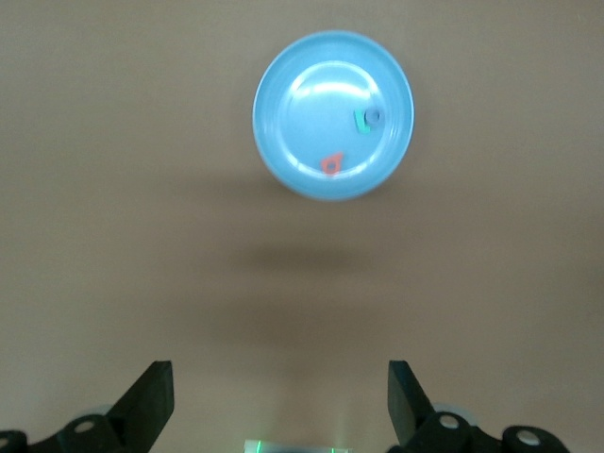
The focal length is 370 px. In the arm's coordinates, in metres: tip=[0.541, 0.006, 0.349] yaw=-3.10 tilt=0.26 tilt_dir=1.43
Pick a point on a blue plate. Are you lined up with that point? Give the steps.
Blue plate: pixel (332, 115)
Spot straight below the gripper: (308, 192)
Gap right in the picture ~ 0.032 m
Gap up in the picture ~ 0.095 m
Picture right, in the arm's axes = (cos(yaw), sin(yaw)) = (cos(-3.10), sin(-3.10)) = (-0.999, -0.042)
Picture up, in the arm's axes = (-sin(yaw), cos(yaw)) = (0.042, -0.999)
Move = gap right * picture right + gap up * picture up = 0.032 * (-0.999, -0.042) + 0.095 * (0.042, -0.999) = (-0.028, -0.096) m
Target = tip + move = (0.541, 0.006) + (-0.028, -0.096) = (0.513, -0.090) m
Distance to move = sqrt((-0.028)**2 + (-0.096)**2) = 0.100 m
Lined up (within 0.02 m)? 0.100 >= 0.02, so no
